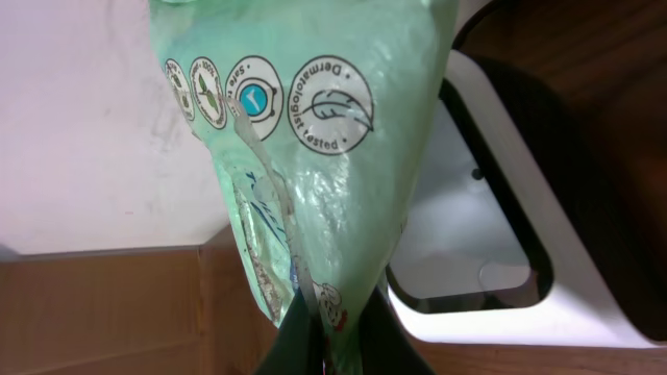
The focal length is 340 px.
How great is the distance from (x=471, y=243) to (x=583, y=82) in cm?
9.6

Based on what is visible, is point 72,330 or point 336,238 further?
point 72,330

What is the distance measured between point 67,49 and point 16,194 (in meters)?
0.293

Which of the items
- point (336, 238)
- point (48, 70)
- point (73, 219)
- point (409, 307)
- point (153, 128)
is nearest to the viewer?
point (336, 238)

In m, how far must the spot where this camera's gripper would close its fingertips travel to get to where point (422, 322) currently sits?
0.067

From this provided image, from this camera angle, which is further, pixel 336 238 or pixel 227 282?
pixel 227 282

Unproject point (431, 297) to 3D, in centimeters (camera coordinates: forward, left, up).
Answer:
(13.8, -4.1, -4.5)

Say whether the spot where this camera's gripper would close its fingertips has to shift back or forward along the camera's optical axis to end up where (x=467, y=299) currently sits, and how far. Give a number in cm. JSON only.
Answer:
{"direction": "forward", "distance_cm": 3.0}

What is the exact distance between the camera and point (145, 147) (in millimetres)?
314

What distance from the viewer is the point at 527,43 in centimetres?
17.0

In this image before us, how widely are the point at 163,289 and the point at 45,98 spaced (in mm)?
655

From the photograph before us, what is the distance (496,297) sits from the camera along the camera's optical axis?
0.375 feet

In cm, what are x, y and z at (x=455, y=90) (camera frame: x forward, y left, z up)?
(11.2, -4.2, 3.2)

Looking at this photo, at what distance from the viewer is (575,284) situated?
99 mm

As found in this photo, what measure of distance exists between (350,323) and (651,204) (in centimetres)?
13.3

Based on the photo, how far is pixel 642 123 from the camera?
13.1cm

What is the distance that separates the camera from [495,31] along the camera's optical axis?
18.5 centimetres

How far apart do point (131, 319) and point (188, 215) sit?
346 mm

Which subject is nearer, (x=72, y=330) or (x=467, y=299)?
(x=467, y=299)

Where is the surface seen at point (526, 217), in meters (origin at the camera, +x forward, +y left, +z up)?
(0.103, -0.060, -0.010)

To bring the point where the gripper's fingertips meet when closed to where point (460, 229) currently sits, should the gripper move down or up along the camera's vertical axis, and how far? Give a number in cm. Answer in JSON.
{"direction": "up", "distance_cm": 1.9}

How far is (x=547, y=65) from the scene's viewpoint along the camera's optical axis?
0.162 metres

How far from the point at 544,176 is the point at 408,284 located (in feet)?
0.231

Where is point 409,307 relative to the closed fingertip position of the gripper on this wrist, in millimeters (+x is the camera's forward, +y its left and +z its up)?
(53, -35, -19)

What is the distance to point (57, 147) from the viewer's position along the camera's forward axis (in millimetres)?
295

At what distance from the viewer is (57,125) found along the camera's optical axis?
0.263m

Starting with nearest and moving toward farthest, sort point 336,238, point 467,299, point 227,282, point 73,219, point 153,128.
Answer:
point 336,238
point 467,299
point 153,128
point 73,219
point 227,282
